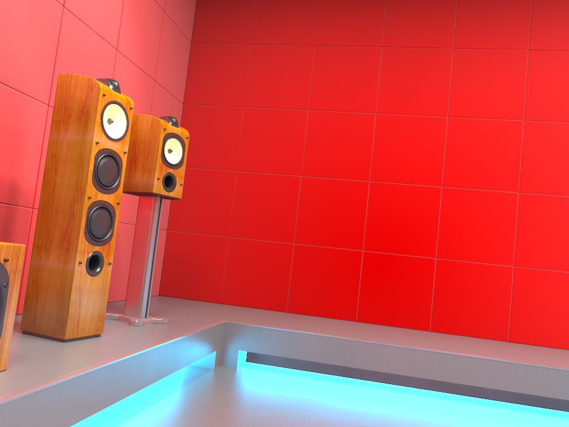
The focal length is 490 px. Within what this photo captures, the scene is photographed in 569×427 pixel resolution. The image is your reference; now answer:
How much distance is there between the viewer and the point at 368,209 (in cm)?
352

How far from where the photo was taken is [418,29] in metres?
3.58

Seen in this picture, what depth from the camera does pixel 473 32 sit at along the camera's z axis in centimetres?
350

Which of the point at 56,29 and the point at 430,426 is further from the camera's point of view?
the point at 56,29

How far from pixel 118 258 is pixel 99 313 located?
1.18m

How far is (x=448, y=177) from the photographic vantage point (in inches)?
135

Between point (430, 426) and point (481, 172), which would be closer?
point (430, 426)

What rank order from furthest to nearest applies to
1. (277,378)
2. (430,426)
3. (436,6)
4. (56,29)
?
(436,6) > (277,378) > (56,29) > (430,426)

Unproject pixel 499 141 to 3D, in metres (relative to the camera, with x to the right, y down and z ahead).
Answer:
(1.48, -0.50, 3.39)

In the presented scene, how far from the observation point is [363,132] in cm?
358

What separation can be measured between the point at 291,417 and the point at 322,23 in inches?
112

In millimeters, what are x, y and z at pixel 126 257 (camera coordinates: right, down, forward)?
(-1033, 290, 3232)

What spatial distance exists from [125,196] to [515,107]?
269 cm

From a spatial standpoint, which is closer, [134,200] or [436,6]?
[134,200]

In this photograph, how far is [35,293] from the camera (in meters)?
1.91

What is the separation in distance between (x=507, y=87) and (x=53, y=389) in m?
3.30

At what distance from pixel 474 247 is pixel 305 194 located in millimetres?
1223

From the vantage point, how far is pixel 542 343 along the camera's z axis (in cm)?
321

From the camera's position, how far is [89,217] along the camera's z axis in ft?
6.22

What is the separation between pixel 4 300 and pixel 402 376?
2.14m

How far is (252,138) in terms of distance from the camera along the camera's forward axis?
374 centimetres

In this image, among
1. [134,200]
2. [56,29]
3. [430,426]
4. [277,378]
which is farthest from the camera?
[134,200]

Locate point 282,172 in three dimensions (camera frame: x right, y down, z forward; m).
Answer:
(-0.01, -0.31, 3.67)
